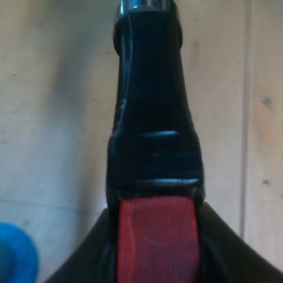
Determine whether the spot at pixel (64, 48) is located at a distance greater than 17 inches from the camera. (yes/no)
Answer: No
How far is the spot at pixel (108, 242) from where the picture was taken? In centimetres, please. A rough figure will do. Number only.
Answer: 10
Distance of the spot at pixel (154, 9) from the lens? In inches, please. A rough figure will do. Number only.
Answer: 5
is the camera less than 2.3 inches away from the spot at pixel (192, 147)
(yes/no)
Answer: No
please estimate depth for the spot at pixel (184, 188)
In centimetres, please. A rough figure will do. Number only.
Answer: 9
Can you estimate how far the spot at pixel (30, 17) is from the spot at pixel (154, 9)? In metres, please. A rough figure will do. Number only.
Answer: 0.20
